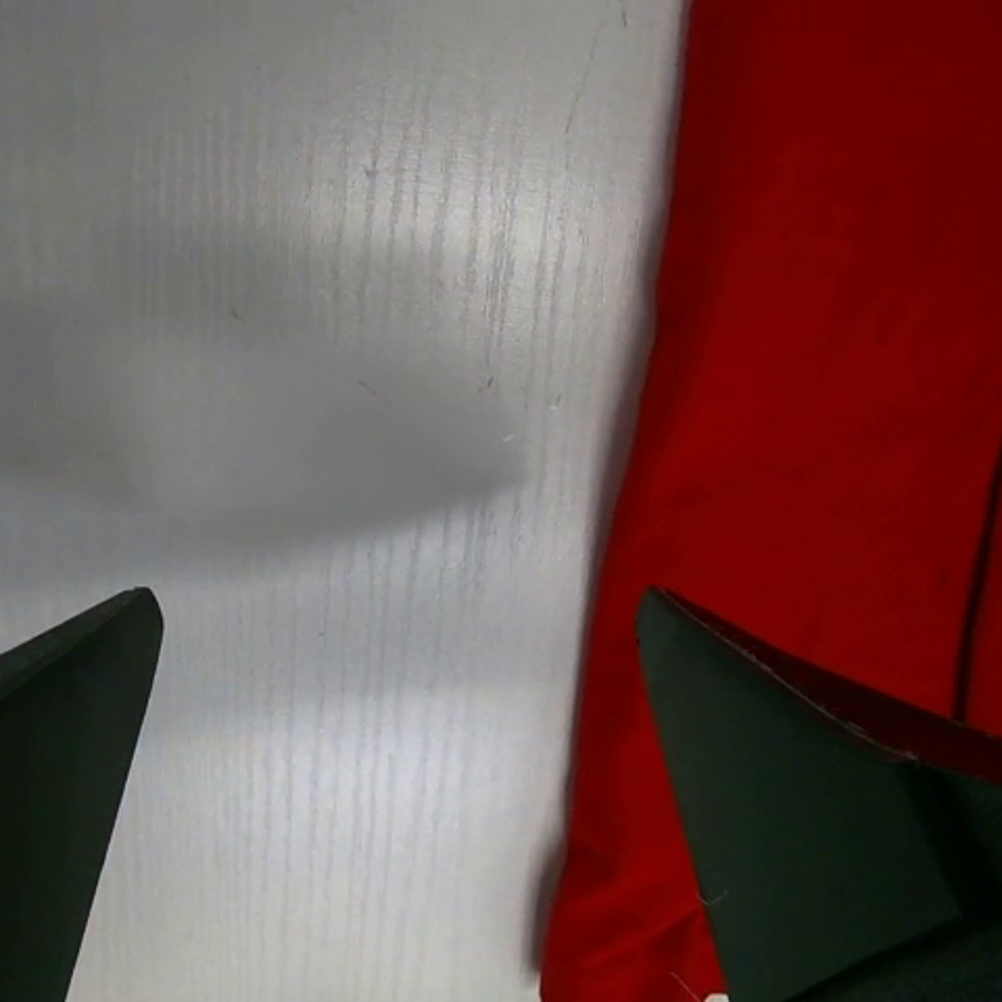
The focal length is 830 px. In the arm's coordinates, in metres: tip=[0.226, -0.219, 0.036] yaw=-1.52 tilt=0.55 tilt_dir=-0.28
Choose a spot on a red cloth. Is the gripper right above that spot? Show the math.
Red cloth: at (869, 178)
Going straight down, the gripper lands at: (344, 540)
Error right in the picture ≈ 0.103 m
Error up in the picture ≈ 0.073 m
Picture right, in the arm's axes = (cos(yaw), sin(yaw)) = (cos(-1.52), sin(-1.52)) = (0.051, -0.999)
Picture up, in the arm's axes = (-sin(yaw), cos(yaw)) = (0.999, 0.051)
Move = error right × picture right + error up × picture up = 0.103 × (0.051, -0.999) + 0.073 × (0.999, 0.051) = (0.078, -0.099) m
Target = tip + move = (0.226, -0.219) + (0.078, -0.099) = (0.304, -0.318) m
Distance to move = √(0.078² + (-0.099)²) = 0.126 m
Lined up (within 0.02 m)? 0.126 ≥ 0.02, so no
